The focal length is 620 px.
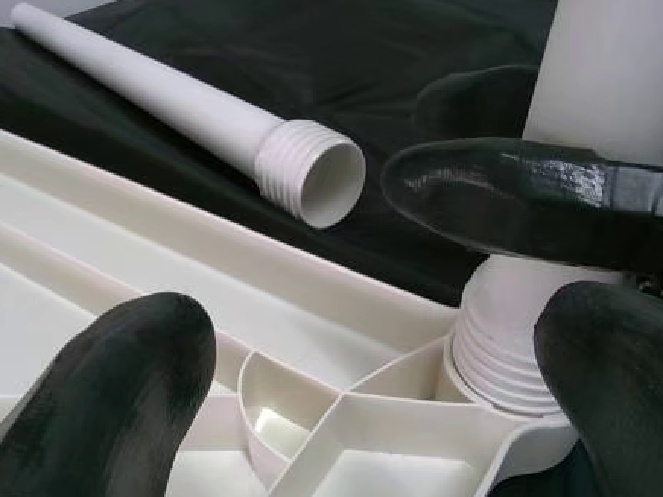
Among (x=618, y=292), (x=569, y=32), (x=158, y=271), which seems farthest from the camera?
(x=158, y=271)

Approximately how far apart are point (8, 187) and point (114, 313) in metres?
0.28

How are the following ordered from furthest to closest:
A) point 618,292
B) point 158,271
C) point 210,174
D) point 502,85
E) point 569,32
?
point 210,174
point 158,271
point 502,85
point 569,32
point 618,292

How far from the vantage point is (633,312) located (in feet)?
0.26

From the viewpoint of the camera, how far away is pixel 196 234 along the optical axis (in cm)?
27.3

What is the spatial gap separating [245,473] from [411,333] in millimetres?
79

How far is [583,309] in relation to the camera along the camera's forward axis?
90 mm

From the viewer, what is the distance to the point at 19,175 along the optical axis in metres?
0.33

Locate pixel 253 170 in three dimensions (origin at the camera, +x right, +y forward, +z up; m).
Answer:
(-0.043, 0.348, 0.043)

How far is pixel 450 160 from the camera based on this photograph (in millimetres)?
139

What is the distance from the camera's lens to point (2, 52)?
1.620 ft

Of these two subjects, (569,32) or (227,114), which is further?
(227,114)

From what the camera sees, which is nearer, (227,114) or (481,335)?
(481,335)

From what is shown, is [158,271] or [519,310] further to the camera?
[158,271]

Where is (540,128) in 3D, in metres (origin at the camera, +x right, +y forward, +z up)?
(0.051, 0.151, 0.029)

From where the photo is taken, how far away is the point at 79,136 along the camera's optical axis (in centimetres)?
40.5

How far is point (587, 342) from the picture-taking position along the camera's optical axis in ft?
0.28

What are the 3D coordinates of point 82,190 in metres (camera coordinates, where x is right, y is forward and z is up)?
(-0.121, 0.302, 0.028)

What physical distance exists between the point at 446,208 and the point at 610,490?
77mm

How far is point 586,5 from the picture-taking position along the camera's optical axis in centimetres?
13.8

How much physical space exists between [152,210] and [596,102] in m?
0.20

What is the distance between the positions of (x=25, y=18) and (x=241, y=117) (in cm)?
27.9

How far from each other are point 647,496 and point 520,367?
11.0 centimetres
